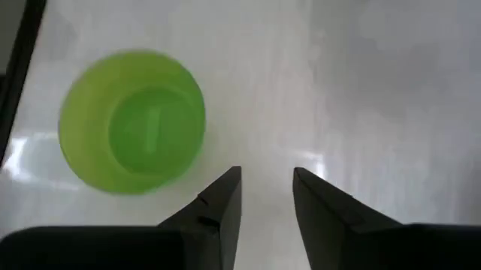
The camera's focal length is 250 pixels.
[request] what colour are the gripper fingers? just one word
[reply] black
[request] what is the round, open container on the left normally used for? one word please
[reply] food
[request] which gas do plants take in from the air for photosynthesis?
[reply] carbon dioxide
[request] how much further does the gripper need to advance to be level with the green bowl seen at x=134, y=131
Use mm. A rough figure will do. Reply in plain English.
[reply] Approximately 136 mm.
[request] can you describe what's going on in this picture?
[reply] the camera looks down at a pale, slightly shiny surface with a single round bowl on the left side. two dark gripper fingers reach in from the bottom edge, and they aren't holding anything. the image is a bit blurry, with some soft reflections on the surface.
